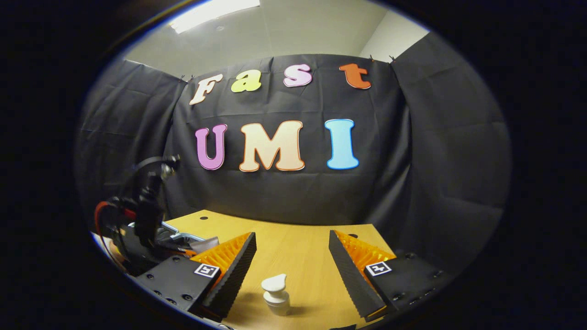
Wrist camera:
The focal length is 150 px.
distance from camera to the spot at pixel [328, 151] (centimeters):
76.4
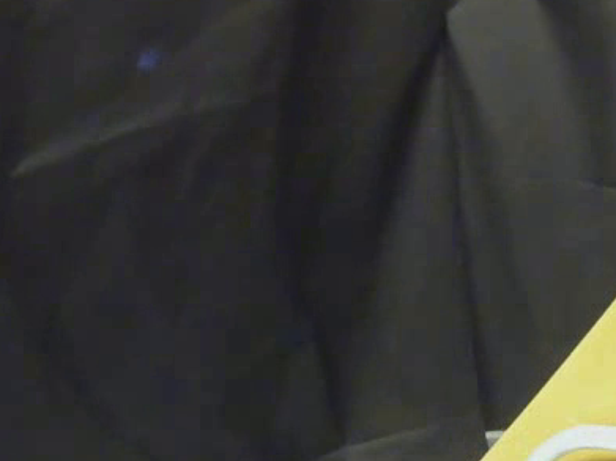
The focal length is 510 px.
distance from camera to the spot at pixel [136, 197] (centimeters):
49.4
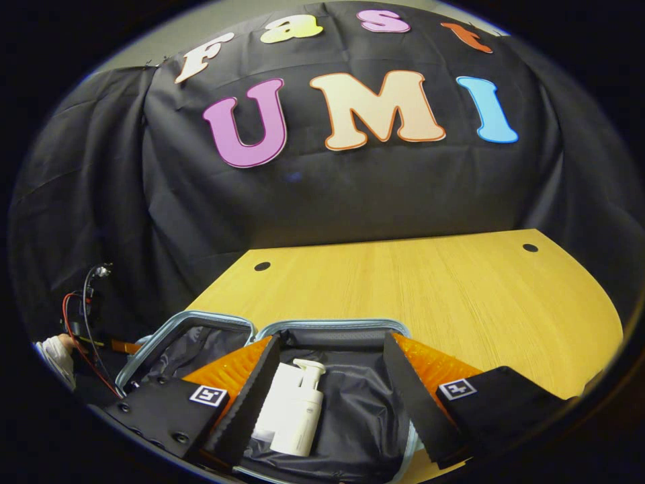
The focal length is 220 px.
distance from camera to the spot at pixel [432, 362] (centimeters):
9.0
